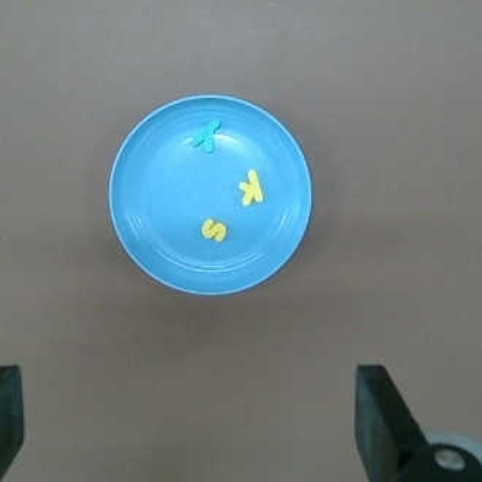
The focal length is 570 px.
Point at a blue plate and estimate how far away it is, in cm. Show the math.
Location: (211, 190)
Edge pixels: (110, 194), (310, 194)
Span in the image = 310 − 110 = 200 px
Actual span ≈ 19.6 cm
Distance from the camera = focal length × actual span ÷ span in the image = 570 × 19.6 ÷ 200 = 55.9 cm
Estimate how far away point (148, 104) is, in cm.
57.1
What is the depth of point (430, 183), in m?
0.578
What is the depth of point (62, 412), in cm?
59.8
